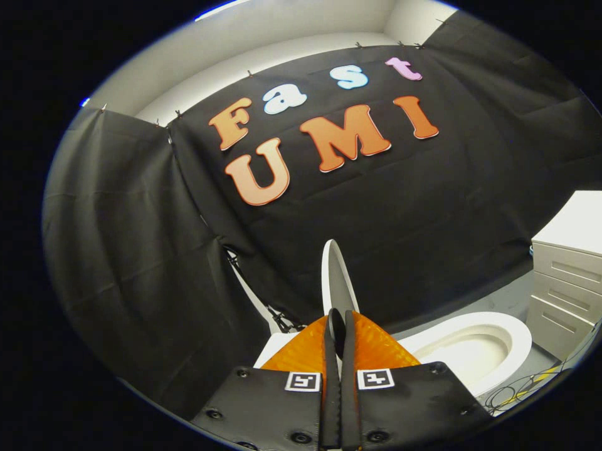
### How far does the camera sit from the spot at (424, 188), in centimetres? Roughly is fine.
approximately 95 cm

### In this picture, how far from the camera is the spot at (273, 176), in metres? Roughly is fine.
approximately 1.11 m

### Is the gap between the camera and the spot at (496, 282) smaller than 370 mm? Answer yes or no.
no

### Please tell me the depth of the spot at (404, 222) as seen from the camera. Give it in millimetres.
approximately 1009 mm

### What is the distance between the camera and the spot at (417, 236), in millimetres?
approximately 1006 mm

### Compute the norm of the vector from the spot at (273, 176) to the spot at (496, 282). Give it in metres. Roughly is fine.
approximately 1.70 m

